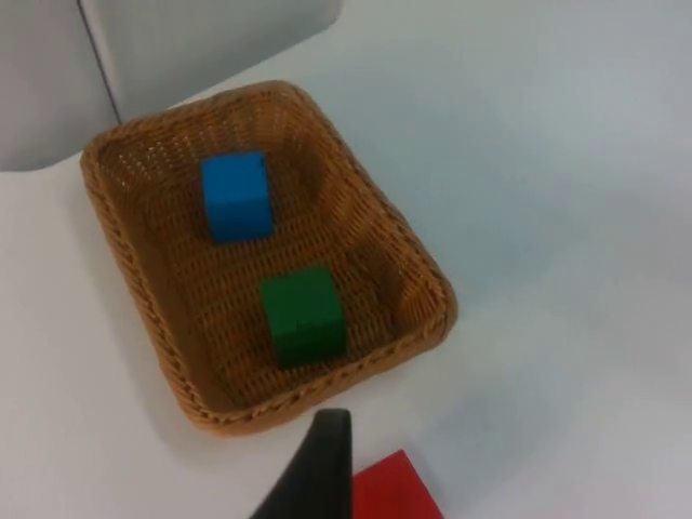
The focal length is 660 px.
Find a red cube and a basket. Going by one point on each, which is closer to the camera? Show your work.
Red cube: pixel (395, 492), depth ≈ 39.5 cm
Basket: pixel (427, 270), depth ≈ 46.5 cm
Compare the depths: 39.5 < 46.5
Closer to the camera: red cube
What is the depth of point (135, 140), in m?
0.545
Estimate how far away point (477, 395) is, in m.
0.484
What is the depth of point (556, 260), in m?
0.556
